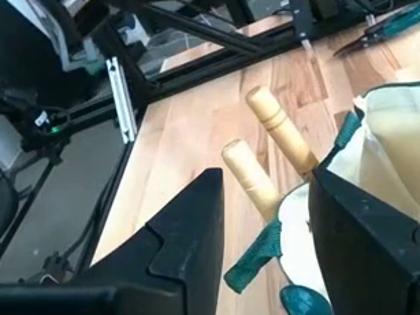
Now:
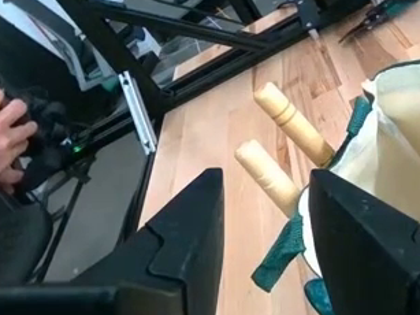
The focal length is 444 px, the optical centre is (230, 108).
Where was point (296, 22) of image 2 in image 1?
[290, 30]
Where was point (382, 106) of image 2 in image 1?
[370, 123]
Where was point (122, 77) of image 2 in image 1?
[109, 62]
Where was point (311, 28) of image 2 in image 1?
[304, 38]
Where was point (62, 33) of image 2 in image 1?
[51, 11]
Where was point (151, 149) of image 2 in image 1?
[129, 139]
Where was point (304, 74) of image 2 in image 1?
[292, 83]
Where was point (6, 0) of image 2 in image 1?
out of view
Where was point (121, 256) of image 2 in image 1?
on the gripper
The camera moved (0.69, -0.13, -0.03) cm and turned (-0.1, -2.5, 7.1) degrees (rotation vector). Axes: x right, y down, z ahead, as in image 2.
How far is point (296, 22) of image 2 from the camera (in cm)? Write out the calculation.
Match in image 1: (290, 30)
Lens distortion: small
Corrected for the turn = (290, 30) rotated by (0.1, 2.5, -7.1) degrees = (300, 21)
Disparity in x = 300 − 296 = 4 px, too small to triangulate
Depth ≈ 77.7 cm
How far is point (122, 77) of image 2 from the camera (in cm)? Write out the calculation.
Match in image 1: (109, 62)
Lens distortion: small
Corrected for the turn = (109, 62) rotated by (0.1, 2.5, -7.1) degrees = (125, 76)
Disparity in x = 125 − 122 = 3 px, too small to triangulate
Depth ≈ 78.3 cm
